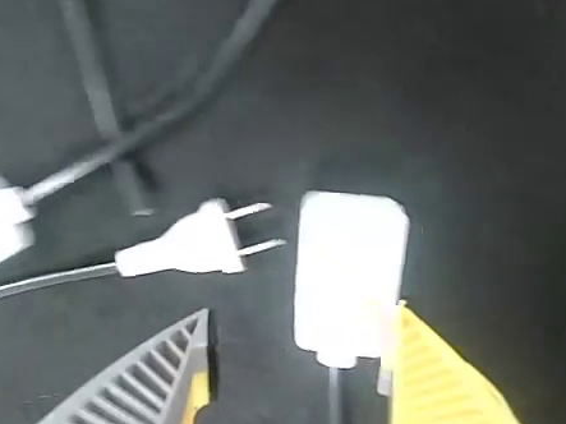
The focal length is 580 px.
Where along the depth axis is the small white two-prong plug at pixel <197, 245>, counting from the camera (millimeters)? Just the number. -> 185
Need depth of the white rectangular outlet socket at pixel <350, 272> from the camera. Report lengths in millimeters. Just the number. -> 175
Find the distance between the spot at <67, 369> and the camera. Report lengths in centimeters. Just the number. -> 20.7
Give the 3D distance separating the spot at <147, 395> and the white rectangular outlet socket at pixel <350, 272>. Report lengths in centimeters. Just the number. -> 8.9
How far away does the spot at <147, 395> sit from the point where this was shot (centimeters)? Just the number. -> 9.9
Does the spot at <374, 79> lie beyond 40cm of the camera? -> no
